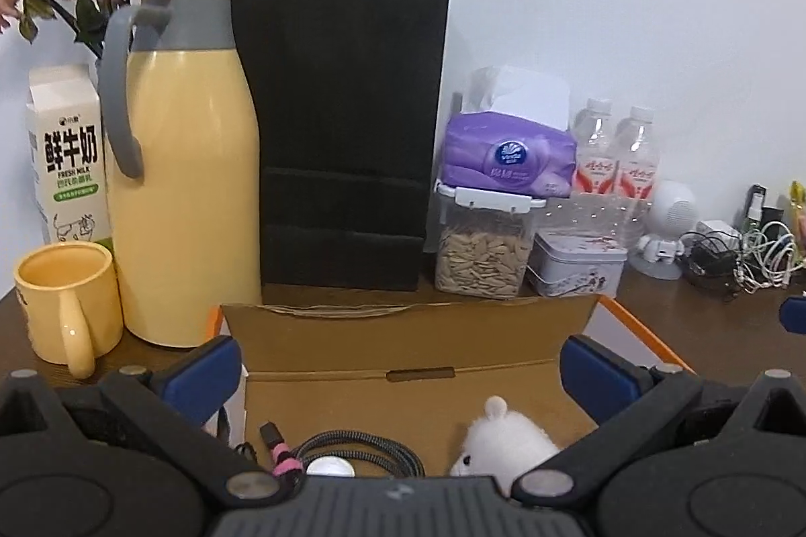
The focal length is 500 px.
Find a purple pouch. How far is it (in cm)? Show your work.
Position in the image: (489, 150)
Edge pixels: (444, 145), (574, 163)
Span in the image = √((574 − 444)² + (163 − 145)²) = 131 px
Actual span ≈ 13.3 cm
Distance from the camera = focal length × actual span ÷ span in the image = 500 × 13.3 ÷ 131 = 50.8 cm
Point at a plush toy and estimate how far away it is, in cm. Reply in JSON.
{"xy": [507, 444], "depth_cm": 27.0}
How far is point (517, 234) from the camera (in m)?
0.52
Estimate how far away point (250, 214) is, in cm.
42.0
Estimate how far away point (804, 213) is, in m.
0.65
